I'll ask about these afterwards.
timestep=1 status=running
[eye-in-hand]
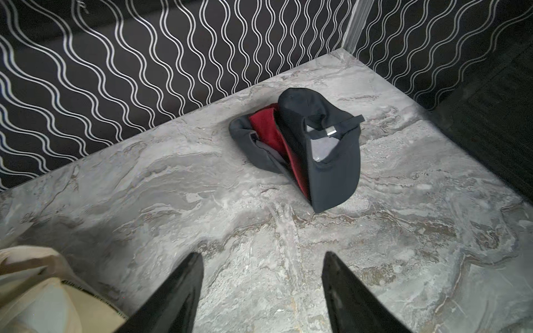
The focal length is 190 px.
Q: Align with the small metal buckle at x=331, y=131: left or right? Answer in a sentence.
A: Relative to my fingers, the small metal buckle at x=331, y=131 is on my right.
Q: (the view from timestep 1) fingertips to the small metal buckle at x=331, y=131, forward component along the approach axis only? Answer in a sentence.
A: Moving straight along its axis, the tool tip reaches the level of the small metal buckle at x=331, y=131 after 31.7 centimetres.
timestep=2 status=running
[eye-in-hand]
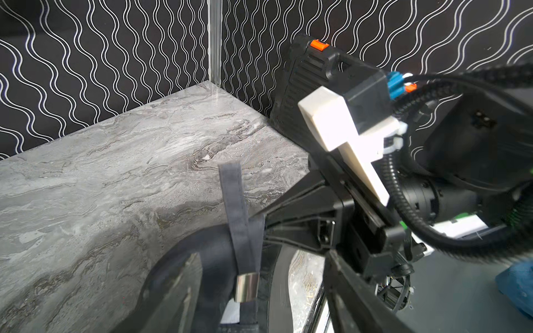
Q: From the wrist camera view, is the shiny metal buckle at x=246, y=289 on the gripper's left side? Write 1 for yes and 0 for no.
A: 1
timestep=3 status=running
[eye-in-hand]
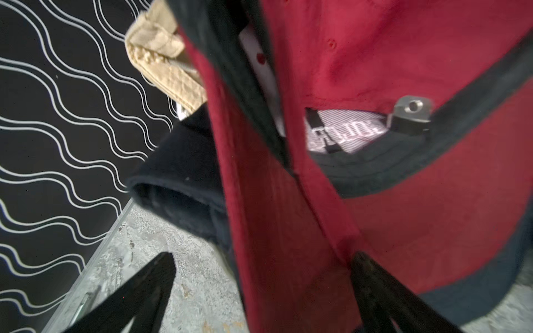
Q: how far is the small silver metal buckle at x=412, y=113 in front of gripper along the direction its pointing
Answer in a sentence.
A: Depth-wise, along the approach, the small silver metal buckle at x=412, y=113 lies in front of the fingers by 5.7 centimetres.
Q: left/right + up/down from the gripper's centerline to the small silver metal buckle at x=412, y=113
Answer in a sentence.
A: The alignment correction needed for the small silver metal buckle at x=412, y=113 in the gripper's own frame is 9.7 centimetres right and 5.7 centimetres up.
